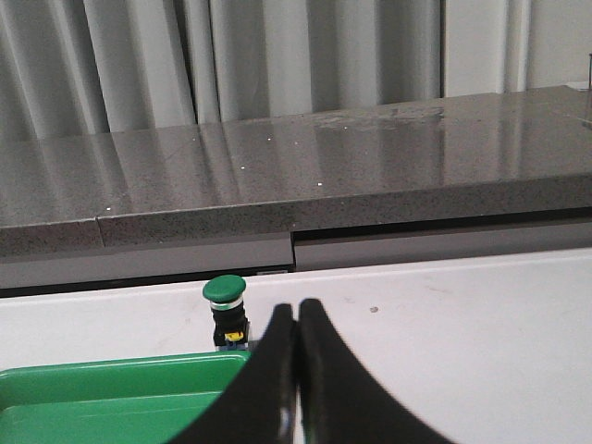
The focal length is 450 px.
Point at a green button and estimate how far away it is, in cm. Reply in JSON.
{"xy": [225, 289], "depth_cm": 39.9}
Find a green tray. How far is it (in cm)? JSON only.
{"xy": [128, 401], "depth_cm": 39.0}
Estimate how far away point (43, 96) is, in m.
1.15
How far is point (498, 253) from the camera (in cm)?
55.5
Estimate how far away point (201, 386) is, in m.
0.39
